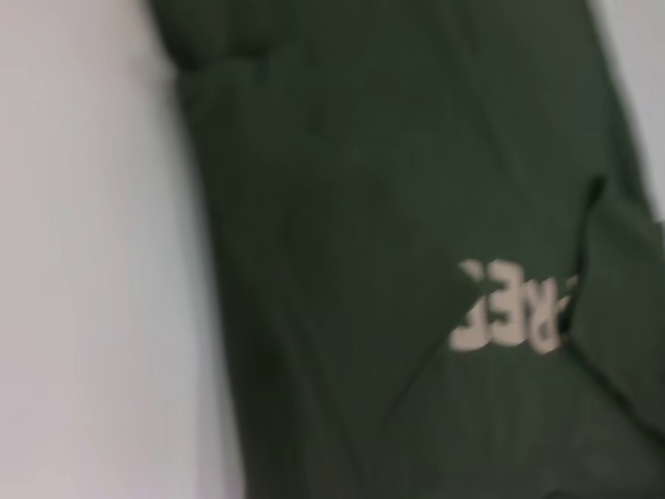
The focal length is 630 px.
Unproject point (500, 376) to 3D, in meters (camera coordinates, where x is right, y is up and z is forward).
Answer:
(0.107, -0.076, 0.391)

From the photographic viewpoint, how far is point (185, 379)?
25.9 centimetres

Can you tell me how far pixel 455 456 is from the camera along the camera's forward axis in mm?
347

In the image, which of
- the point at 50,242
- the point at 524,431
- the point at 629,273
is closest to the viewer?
the point at 50,242

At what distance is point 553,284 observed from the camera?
0.46 m

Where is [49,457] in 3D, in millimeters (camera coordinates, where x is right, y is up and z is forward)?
(-95, -71, 221)

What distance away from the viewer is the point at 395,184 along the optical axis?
1.219ft

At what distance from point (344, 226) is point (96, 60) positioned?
0.14 metres

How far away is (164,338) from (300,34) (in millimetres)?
190

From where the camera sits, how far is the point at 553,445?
408mm

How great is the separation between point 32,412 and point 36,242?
0.06 metres

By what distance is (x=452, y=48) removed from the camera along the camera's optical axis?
1.496ft

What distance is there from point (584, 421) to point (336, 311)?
0.23m

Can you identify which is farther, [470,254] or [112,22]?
[470,254]

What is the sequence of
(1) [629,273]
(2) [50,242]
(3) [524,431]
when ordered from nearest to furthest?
(2) [50,242] → (3) [524,431] → (1) [629,273]

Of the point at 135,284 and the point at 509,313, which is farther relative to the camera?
the point at 509,313

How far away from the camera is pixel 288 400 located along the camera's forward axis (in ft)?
0.91

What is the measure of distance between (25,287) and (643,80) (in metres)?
0.68

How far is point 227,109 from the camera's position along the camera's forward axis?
0.30 meters

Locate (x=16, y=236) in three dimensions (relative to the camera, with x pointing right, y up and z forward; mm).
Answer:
(-112, 6, 231)

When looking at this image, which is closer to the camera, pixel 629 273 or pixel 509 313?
pixel 509 313

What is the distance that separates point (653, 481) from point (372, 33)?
1.271ft

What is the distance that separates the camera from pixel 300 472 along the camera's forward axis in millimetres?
274
